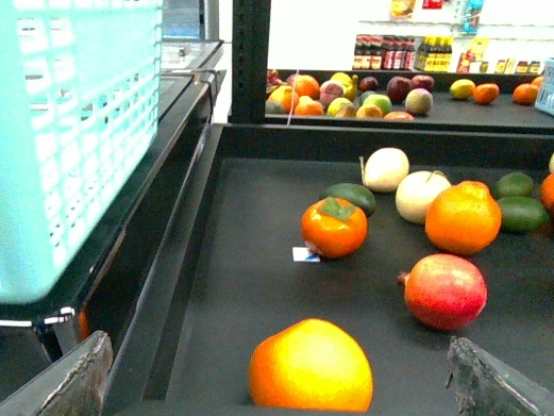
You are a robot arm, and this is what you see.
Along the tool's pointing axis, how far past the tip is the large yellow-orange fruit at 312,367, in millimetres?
153 millimetres
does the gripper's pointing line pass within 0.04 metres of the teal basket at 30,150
no
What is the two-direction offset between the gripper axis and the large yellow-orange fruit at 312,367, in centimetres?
4.4 centimetres right, 15.5 centimetres down
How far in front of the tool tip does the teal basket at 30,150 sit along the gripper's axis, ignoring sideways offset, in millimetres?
108 millimetres
